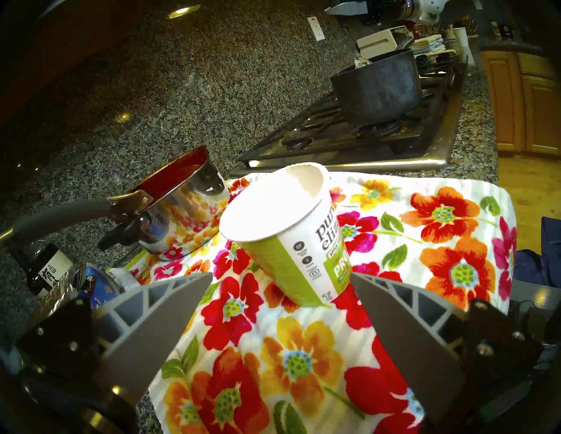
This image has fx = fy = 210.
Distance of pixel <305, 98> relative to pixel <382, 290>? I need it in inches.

Just about 35.9 inches.

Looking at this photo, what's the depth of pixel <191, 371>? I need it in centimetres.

Close to 16.8 centimetres.

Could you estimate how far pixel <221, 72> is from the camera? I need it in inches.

I'd estimate 23.4 inches.

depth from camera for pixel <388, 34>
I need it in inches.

35.0 inches or so.

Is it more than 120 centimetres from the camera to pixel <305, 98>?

No.

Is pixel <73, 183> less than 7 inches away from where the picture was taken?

No.

